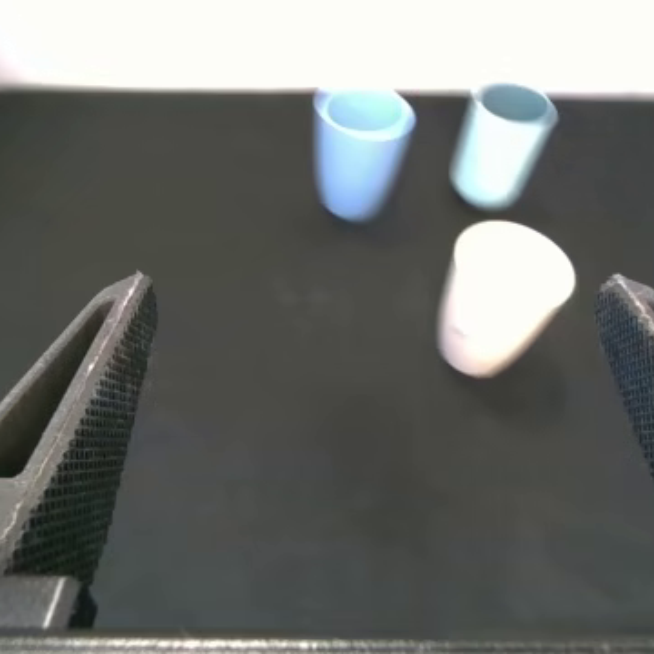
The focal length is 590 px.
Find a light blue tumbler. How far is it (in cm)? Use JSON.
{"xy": [366, 138], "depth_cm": 46.3}
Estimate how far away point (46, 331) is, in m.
0.457
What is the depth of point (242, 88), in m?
0.677
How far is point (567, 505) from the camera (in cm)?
40.0
